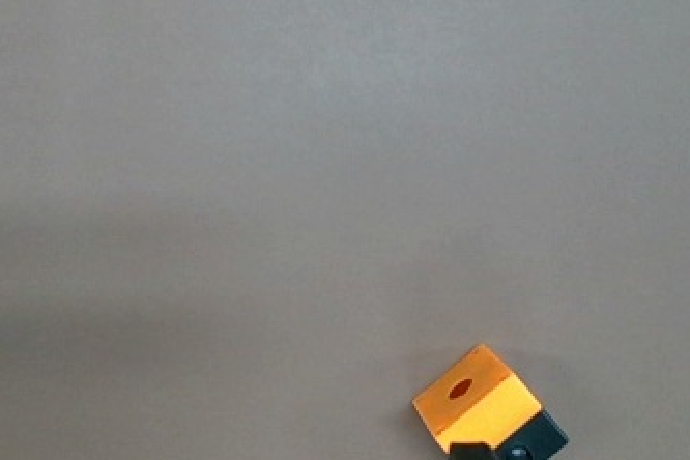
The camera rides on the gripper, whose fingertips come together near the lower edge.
Question: From the tips of the fingers, how far forward along the approach axis is the orange cube seen at (475, 394)? Tell me briefly.
Answer: Approximately 15.1 inches.

Question: Where does the orange cube seen at (475, 394) sit laterally compared with the fingertips? Answer in a sentence.
Answer: My estimate is 6.4 inches to the right.

